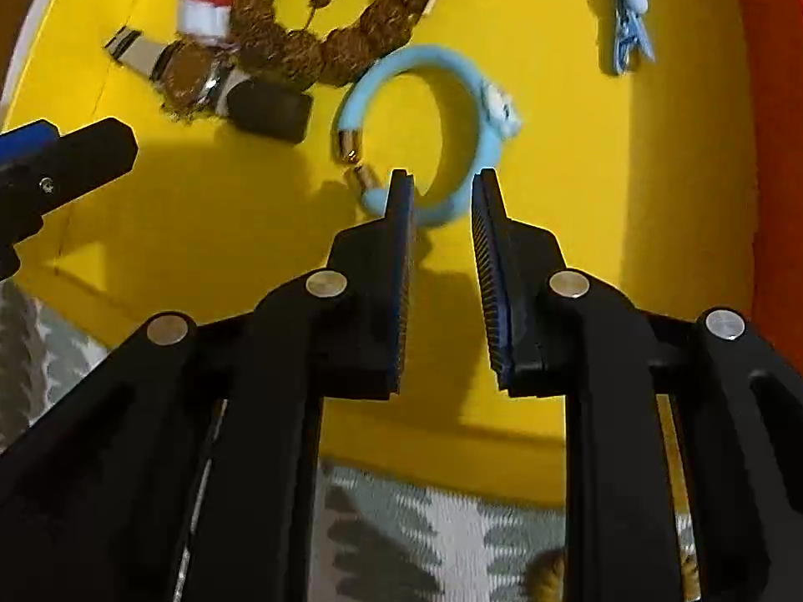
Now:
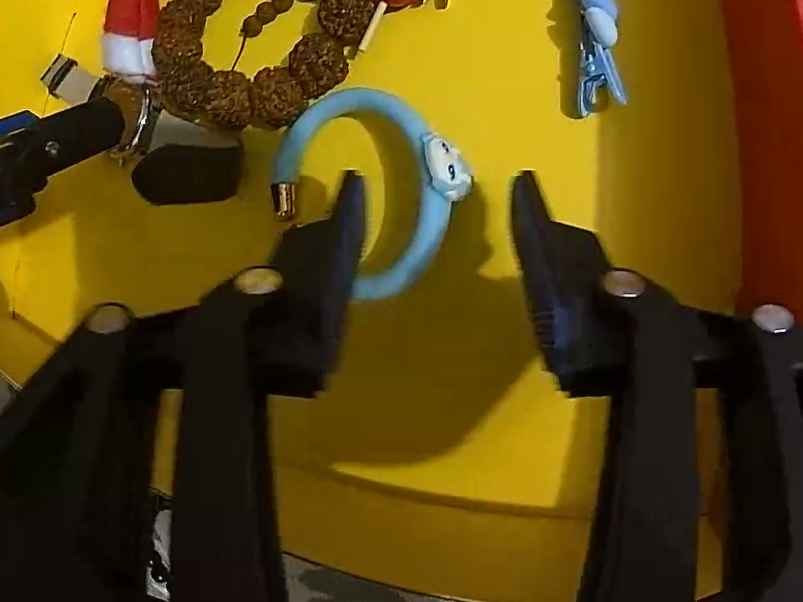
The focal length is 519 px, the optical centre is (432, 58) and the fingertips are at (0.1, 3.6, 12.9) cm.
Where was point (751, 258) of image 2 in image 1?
[766, 206]
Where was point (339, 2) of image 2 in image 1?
out of view
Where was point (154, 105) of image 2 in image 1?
[225, 66]
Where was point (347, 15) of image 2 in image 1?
out of view
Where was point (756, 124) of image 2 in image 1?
[767, 80]
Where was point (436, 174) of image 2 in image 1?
[493, 113]
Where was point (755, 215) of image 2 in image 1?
[769, 162]
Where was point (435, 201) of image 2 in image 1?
[492, 136]
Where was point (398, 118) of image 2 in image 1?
[458, 69]
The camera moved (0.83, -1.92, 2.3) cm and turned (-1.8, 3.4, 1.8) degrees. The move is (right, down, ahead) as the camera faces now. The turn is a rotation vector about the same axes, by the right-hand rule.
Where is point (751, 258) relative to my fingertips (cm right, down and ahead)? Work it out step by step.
Match in image 1: (766, 206)
Lens distortion: too large to triangulate
Depth ≈ 11.2 cm
Right of the camera ≈ 8.6 cm
Down from the camera ≈ 5.4 cm
From the fingertips = (right, down, depth) − fingertips = (8.6, 5.4, 11.2) − (0.1, 3.6, 12.9) = (8.5, 1.8, -1.7) cm
Between the fingers? no
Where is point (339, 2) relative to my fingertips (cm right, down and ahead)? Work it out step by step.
Match in image 1: out of view, so can't triangulate
Depth ≈ 16.7 cm
Right of the camera = (x − centre x) × depth ÷ focal length = (339 − 432) × 16.7 ÷ 519 = -3.0 cm
Down from the camera = (y − centre y) × depth ÷ focal length = (2 − 58) × 16.7 ÷ 519 = -1.8 cm
From the fingertips = (right, down, depth) − fingertips = (-3.0, -1.8, 16.7) − (0.1, 3.6, 12.9) = (-3.1, -5.4, 3.8) cm
Between the fingers? no
